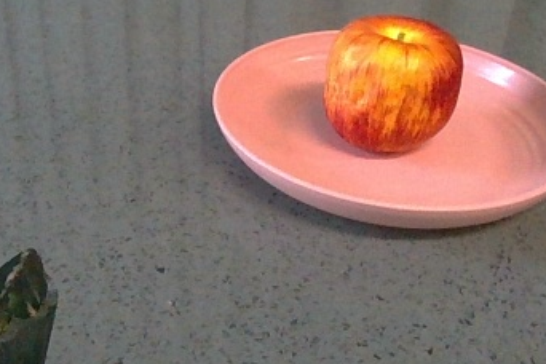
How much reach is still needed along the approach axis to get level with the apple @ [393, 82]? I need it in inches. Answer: 7.7 inches
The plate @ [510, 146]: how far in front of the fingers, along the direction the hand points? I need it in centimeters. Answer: 21.7 centimeters
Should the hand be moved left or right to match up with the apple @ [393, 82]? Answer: right
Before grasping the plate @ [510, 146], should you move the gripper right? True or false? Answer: true
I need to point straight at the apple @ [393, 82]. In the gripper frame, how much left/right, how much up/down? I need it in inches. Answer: 2.4 inches to the right, then 2.6 inches down
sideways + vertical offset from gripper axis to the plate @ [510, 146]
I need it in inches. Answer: 5.4 inches to the right, then 4.5 inches down
